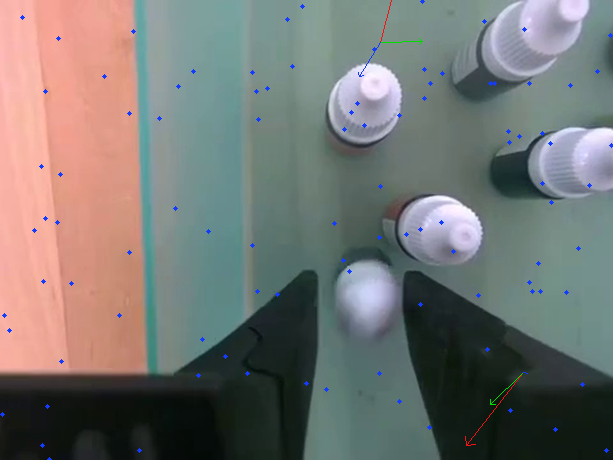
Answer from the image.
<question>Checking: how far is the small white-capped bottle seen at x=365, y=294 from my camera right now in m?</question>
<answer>Approx. 0.096 m.</answer>
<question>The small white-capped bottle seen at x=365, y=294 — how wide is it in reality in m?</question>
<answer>Approx. 0.015 m.</answer>
